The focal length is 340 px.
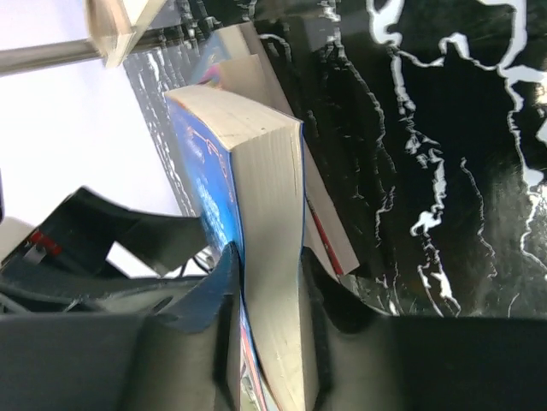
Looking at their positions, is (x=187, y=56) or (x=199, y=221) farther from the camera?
(x=187, y=56)

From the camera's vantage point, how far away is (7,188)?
680 mm

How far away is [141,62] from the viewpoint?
559 millimetres

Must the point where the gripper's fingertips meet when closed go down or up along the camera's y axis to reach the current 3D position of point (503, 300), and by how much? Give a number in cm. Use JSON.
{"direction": "down", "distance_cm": 2.4}

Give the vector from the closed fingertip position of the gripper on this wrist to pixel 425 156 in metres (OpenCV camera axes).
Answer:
(0.074, -0.045, 0.014)

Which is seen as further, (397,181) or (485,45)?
(397,181)

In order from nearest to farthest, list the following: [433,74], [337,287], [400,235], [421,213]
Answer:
[337,287], [433,74], [421,213], [400,235]

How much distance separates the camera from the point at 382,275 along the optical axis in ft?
0.750

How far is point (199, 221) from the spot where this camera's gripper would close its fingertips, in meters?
0.139

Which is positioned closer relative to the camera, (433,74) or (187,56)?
(433,74)

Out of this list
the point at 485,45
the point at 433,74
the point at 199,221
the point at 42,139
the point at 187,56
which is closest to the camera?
the point at 485,45

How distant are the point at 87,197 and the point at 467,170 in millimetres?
259

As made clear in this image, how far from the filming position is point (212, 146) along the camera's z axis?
0.133m

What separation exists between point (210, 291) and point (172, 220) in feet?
0.622

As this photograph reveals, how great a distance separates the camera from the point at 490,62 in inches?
4.86

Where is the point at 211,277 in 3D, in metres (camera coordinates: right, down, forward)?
(-0.020, 0.021, 0.104)

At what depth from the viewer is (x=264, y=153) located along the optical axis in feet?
0.383

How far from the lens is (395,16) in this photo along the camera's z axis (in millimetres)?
148

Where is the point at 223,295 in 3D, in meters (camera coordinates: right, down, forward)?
(-0.014, 0.023, 0.089)

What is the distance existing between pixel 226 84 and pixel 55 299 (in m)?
0.152

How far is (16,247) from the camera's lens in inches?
8.28

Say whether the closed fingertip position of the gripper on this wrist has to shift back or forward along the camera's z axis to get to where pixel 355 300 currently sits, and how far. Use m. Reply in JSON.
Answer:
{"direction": "back", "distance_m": 0.063}

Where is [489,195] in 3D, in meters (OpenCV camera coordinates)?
(0.092, -0.006, 0.143)

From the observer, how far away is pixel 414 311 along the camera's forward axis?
214 mm

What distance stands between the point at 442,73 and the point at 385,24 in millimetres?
37

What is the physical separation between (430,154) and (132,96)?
76.6cm

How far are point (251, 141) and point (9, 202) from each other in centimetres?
78.8
